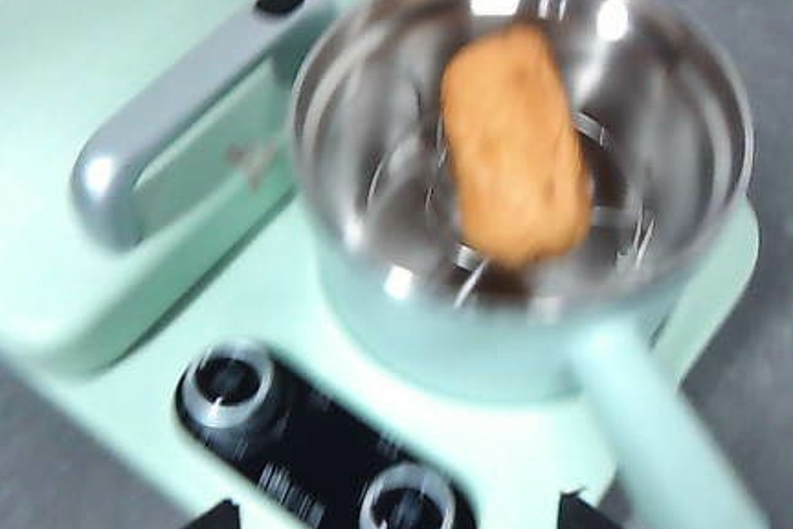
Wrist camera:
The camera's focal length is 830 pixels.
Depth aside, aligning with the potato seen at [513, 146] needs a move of 4 centimetres to the right and 3 centimetres up.
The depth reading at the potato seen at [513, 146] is 28 centimetres.
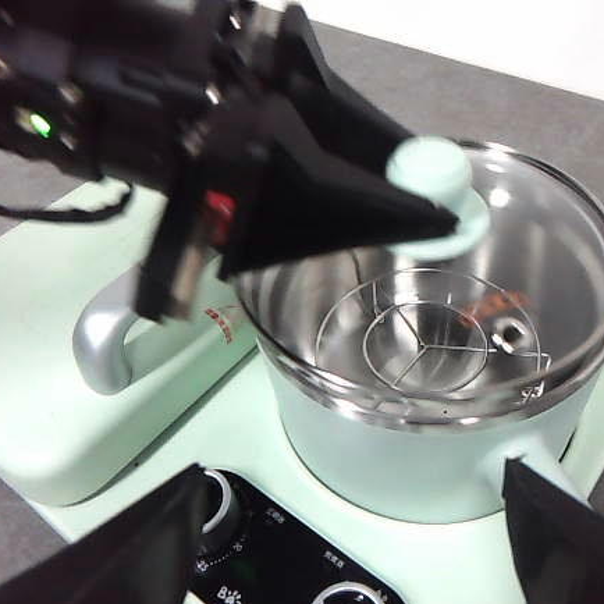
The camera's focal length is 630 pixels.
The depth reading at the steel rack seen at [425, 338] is 31 centimetres.
